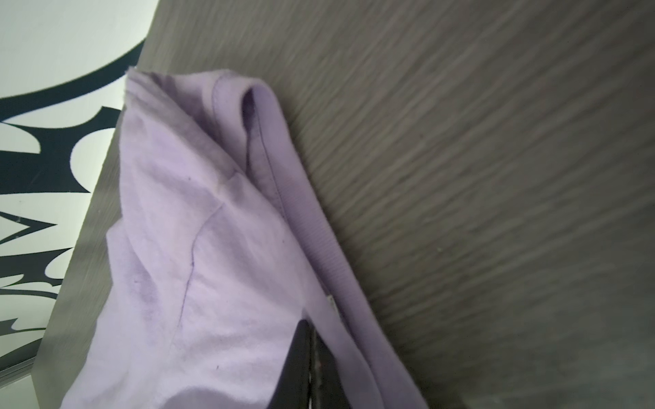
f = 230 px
Q1. Tell me the distance between the camera and point <357, 266>.
Options: 156 millimeters | 284 millimeters | 85 millimeters | 47 millimeters
A1. 85 millimeters

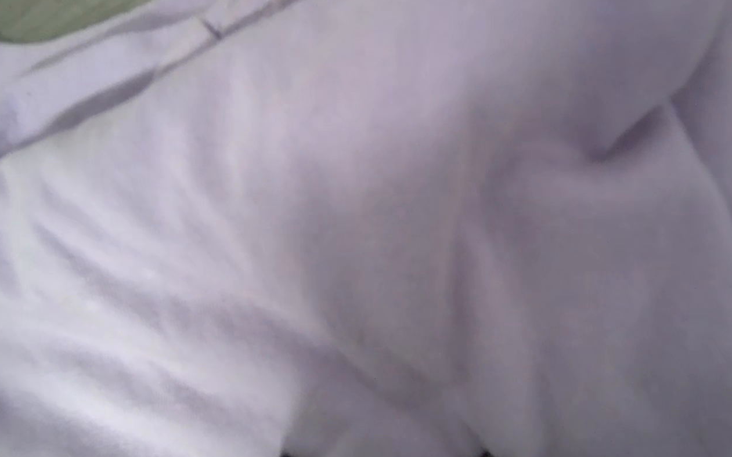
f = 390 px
Q2. Tell me the distance between the camera and point <170, 55>.
Options: 209 millimeters | 104 millimeters
A2. 104 millimeters

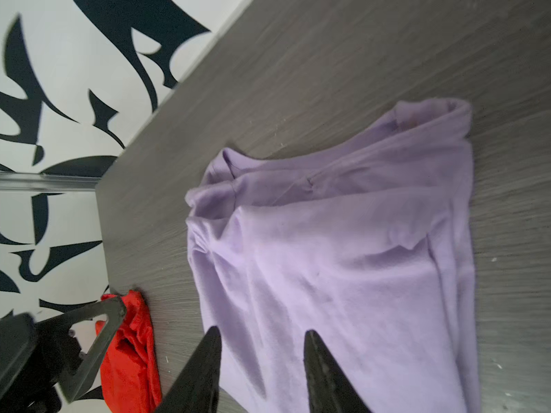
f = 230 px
Q3. Tell me the distance between the camera and point <265, 278>.
Options: 83 millimeters | 174 millimeters | 772 millimeters | 367 millimeters
A3. 174 millimeters

